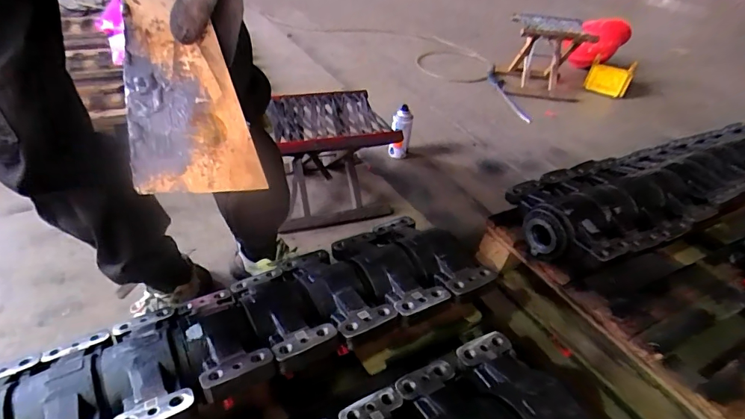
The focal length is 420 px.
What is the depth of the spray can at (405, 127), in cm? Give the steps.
Edge pixels: (405, 103), (397, 159)
Physical span ≈ 16.8 cm
Span in the image = √((405 - 397)² + (159 - 103)²) = 57 px
Distance = focal length × physical span / span in the image = 420 × 16.8 / 57 = 123.8 cm
